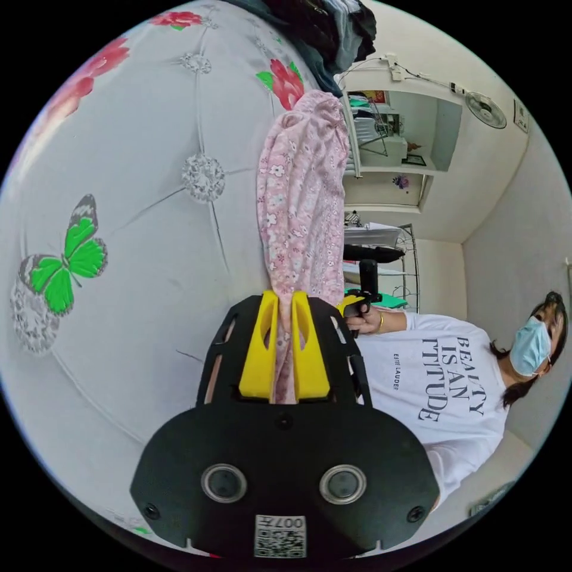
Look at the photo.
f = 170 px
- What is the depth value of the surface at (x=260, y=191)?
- 106 mm
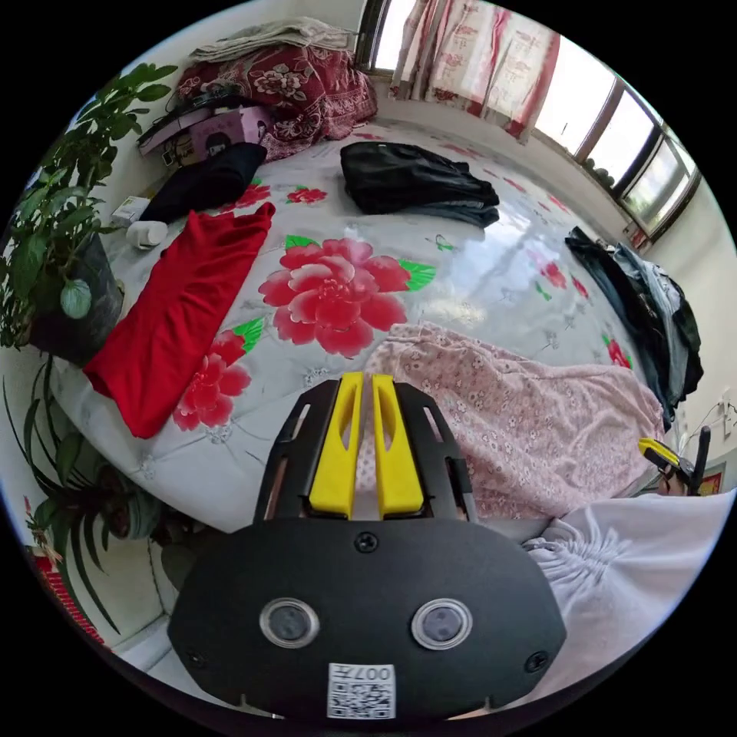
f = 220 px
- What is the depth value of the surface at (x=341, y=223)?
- 324 mm
